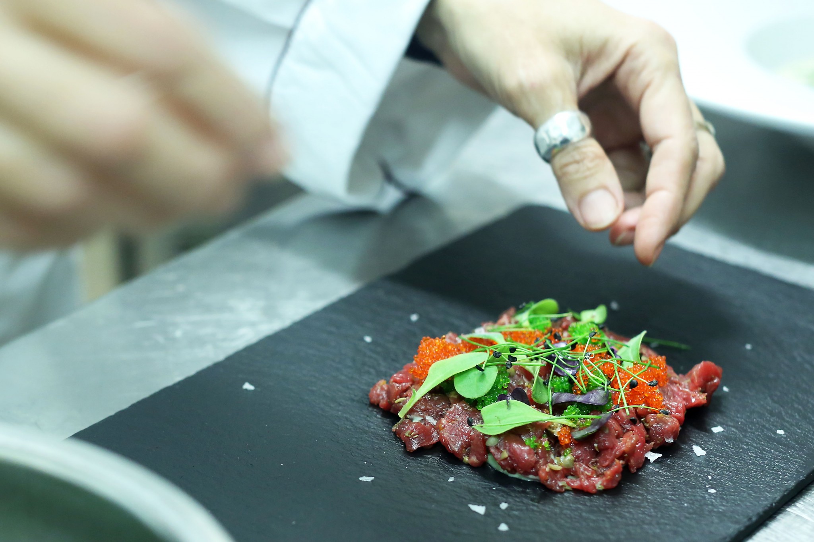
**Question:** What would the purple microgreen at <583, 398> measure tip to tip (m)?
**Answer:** 0.021

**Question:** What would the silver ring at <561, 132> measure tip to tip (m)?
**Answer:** 0.024

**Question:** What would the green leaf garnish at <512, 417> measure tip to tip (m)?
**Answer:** 0.036

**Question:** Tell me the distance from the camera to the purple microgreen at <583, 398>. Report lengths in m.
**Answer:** 0.452

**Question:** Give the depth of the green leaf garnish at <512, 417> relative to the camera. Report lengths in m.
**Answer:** 0.448

